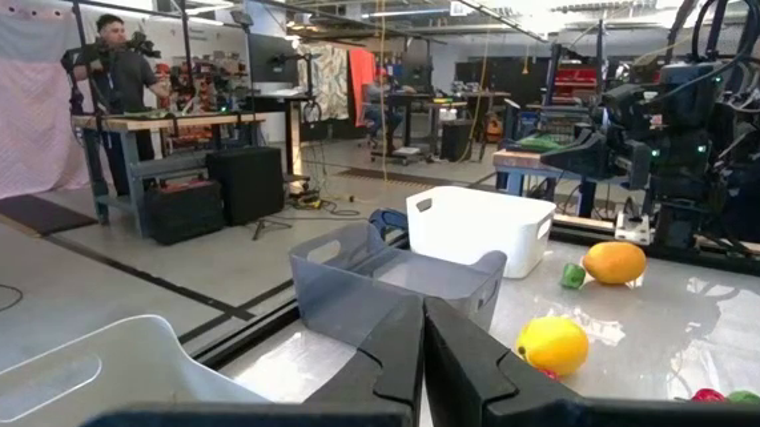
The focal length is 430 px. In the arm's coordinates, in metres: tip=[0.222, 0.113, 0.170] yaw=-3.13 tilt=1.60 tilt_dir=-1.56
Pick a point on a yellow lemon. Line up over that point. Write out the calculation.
Yellow lemon: pixel (553, 338)
Going straight down, the gripper lands: below the picture
Error right in the picture ≈ 0.130 m
Error up in the picture ≈ 0.225 m
Picture right, in the arm's axes = (cos(yaw), sin(yaw)) = (cos(-3.13), sin(-3.13)) = (-1.000, -0.012)
Picture up, in the arm's axes = (-sin(yaw), cos(yaw)) = (0.012, -1.000)
Move = error right × picture right + error up × picture up = 0.130 × (-1.000, -0.012) + 0.225 × (0.012, -1.000) = (-0.127, -0.227) m
New position = tip + move = (0.222, 0.113) + (-0.127, -0.227) = (0.095, -0.114) m
Distance to move = √((-0.127)² + (-0.227)²) = 0.260 m
Lined up to begin with (within 0.02 m)? 0.260 ≥ 0.02, so no
